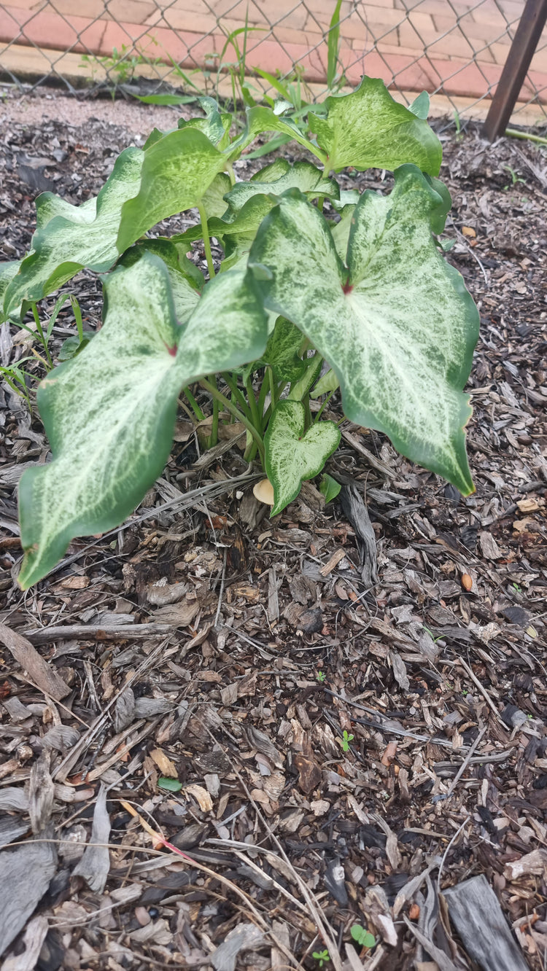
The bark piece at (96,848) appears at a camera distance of 0.47 meters.
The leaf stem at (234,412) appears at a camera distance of 0.56 meters.
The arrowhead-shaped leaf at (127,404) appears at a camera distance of 0.42 meters.
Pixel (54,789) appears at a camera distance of 0.48 meters.
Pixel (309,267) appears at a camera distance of 0.45 meters.
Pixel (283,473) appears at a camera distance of 0.53 meters.
